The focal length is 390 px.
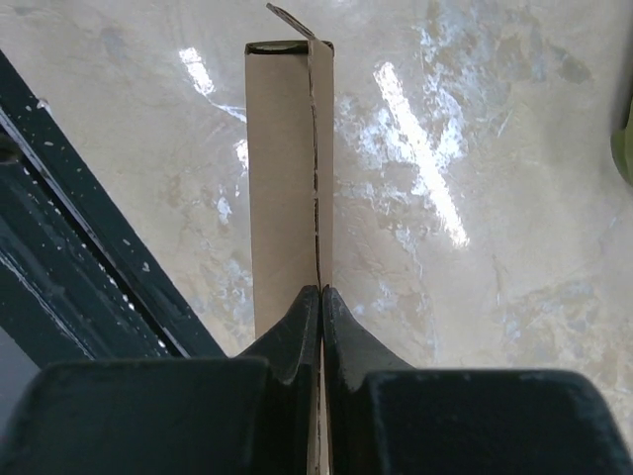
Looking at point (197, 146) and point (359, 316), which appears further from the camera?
point (359, 316)

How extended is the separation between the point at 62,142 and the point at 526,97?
1.086 ft

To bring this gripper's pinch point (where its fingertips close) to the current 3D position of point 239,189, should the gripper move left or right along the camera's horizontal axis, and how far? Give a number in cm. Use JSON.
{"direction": "left", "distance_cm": 6.1}

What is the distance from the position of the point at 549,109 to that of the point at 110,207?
32.7cm

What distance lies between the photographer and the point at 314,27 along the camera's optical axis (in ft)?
0.820

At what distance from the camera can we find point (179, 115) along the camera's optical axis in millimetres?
272

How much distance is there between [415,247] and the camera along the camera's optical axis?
0.981 ft

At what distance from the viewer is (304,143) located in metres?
0.142

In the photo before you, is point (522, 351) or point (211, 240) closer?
point (211, 240)

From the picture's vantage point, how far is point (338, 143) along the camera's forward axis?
0.274 meters

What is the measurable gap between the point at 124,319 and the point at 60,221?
0.093 meters

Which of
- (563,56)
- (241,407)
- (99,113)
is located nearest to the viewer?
(241,407)

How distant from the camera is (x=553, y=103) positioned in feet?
0.854

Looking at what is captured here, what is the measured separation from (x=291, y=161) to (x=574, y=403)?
12.6 centimetres

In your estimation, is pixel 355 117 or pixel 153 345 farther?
pixel 153 345

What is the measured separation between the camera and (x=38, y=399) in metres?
0.032

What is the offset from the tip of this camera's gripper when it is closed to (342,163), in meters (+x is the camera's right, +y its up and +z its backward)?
(0.014, 0.075, -0.130)

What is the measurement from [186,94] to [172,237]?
107 mm

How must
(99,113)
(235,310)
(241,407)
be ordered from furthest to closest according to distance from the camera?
(235,310) → (99,113) → (241,407)

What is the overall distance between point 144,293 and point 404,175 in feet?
0.754

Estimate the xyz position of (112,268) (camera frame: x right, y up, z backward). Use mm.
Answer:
(-173, -20, -314)

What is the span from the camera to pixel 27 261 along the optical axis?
1.013 feet

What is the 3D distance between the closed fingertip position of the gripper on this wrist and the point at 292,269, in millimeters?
17

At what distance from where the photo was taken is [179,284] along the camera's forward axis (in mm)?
317

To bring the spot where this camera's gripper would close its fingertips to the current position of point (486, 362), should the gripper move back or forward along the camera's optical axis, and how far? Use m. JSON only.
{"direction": "back", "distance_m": 0.116}

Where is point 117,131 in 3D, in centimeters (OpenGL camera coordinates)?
(-14.9, 8.1, -27.7)

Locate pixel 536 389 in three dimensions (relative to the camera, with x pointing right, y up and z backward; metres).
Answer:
(0.018, -0.012, -0.032)
